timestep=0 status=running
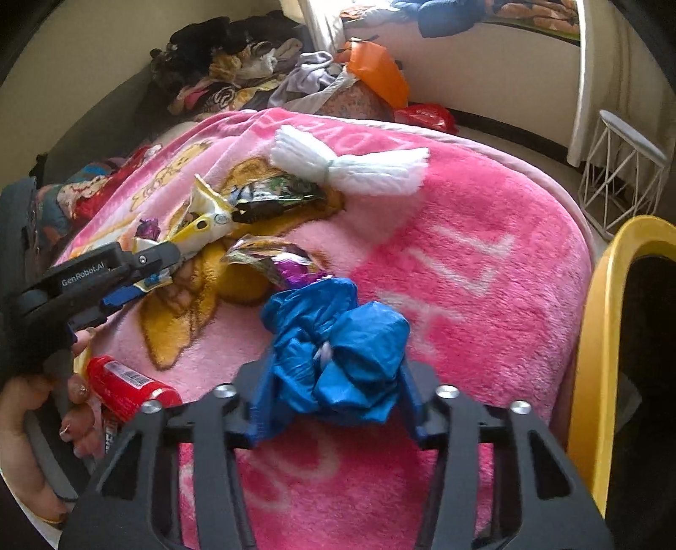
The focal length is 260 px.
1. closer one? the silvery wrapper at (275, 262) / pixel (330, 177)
the silvery wrapper at (275, 262)
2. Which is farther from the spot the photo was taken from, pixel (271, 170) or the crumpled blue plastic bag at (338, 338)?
pixel (271, 170)
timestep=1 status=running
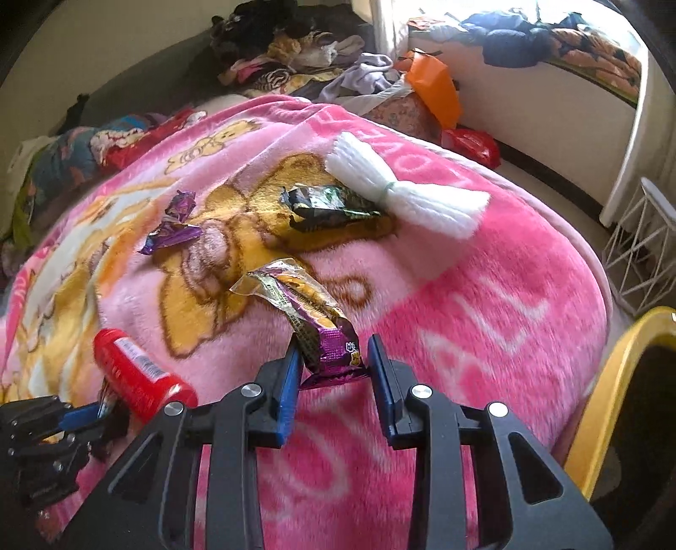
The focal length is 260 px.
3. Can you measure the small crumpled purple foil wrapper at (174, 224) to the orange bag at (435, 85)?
134.2 centimetres
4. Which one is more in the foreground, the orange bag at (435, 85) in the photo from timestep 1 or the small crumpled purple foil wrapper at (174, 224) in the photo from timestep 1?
the small crumpled purple foil wrapper
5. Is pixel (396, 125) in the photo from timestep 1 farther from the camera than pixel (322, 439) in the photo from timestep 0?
yes
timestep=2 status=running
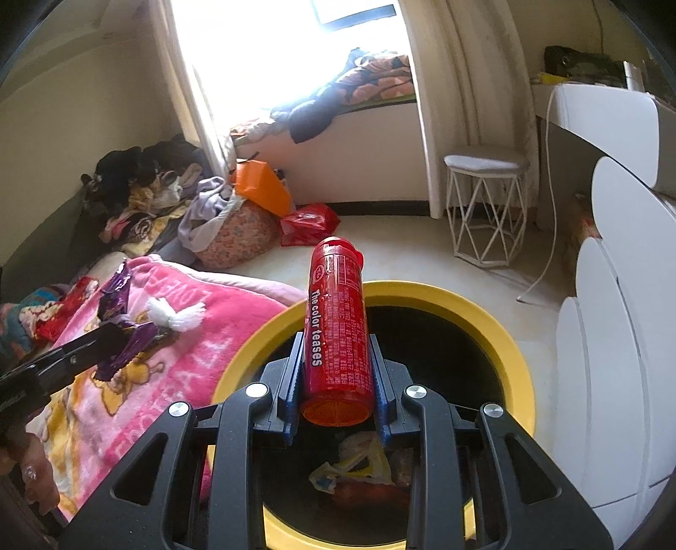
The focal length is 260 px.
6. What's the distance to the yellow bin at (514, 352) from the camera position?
16.6 centimetres
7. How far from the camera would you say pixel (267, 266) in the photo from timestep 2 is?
145.1 centimetres
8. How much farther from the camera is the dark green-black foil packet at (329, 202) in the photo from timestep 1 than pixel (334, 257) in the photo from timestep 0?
3.7 centimetres
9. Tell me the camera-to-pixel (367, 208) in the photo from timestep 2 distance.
156.4 centimetres
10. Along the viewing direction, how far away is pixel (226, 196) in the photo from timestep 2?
144.2 centimetres
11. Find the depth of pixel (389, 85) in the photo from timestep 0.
103.8 centimetres
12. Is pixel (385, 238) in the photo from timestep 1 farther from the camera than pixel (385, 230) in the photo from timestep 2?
no
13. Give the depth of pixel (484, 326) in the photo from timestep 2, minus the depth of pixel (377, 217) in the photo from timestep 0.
3.0 centimetres
